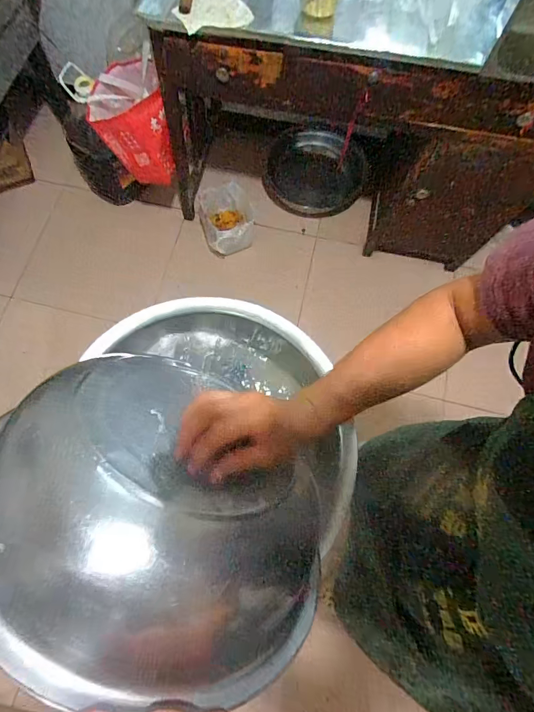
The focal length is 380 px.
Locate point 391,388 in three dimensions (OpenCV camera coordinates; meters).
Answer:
(0.137, 0.036, 0.446)

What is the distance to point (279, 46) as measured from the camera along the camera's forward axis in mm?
918

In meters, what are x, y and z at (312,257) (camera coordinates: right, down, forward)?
(0.187, -0.429, 1.671)

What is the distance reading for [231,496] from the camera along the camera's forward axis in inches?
14.44

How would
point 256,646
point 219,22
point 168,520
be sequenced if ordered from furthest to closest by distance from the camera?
1. point 219,22
2. point 256,646
3. point 168,520

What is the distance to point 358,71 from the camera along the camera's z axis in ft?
3.15

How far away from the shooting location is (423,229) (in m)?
1.44

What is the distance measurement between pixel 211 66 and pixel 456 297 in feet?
3.22

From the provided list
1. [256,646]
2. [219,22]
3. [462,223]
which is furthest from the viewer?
[462,223]

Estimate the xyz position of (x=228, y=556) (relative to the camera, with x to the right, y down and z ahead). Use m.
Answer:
(-0.038, 0.186, 0.359)

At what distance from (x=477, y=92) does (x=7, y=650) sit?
4.326ft

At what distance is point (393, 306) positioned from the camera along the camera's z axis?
1.76 meters

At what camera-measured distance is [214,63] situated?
991mm

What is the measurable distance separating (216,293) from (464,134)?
42.94 inches

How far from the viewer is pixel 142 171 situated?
4.550 ft

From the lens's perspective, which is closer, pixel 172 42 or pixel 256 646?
pixel 256 646

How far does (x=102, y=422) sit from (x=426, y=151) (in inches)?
47.14

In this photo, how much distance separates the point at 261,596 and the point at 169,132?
1390mm

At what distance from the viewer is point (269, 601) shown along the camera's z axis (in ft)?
1.27

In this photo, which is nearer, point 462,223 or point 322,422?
point 322,422

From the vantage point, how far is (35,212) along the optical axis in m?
1.67

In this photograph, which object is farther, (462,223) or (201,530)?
(462,223)

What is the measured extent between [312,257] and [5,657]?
1585 millimetres
